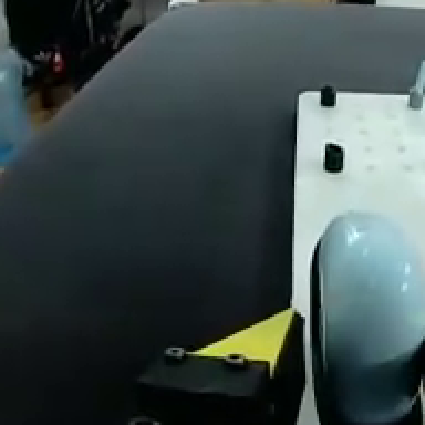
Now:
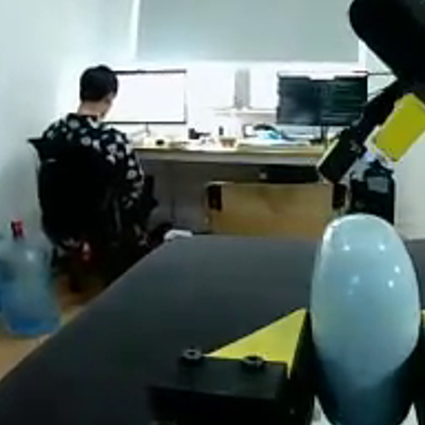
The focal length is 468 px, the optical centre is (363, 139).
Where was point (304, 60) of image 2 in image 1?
out of view
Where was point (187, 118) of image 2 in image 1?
out of view
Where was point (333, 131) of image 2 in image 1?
out of view
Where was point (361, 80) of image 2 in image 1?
out of view
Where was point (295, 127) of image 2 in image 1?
out of view
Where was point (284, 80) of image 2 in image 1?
out of view
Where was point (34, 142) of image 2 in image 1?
out of view
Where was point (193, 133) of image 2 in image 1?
out of view
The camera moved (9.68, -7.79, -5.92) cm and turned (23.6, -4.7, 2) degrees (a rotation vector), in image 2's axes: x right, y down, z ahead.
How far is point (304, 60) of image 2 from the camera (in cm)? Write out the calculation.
Match in image 1: out of view, so can't triangulate
Depth ≈ 284.8 cm
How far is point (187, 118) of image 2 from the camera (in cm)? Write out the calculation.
Match in image 1: out of view, so can't triangulate
Depth ≈ 269.3 cm
